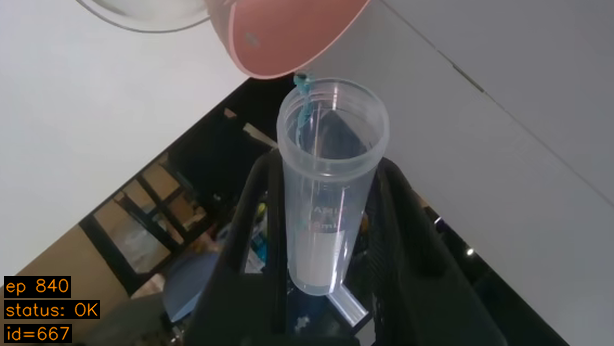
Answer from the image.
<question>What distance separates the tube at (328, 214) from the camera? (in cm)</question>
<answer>approx. 11.7 cm</answer>
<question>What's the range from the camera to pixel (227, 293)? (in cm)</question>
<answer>approx. 7.5 cm</answer>
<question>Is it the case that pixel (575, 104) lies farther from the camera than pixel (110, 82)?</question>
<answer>yes</answer>
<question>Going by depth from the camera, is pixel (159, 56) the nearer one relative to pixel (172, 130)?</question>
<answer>yes</answer>
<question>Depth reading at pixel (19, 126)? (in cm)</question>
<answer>approx. 22.2 cm</answer>
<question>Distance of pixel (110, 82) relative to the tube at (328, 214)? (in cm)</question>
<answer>approx. 21.6 cm</answer>
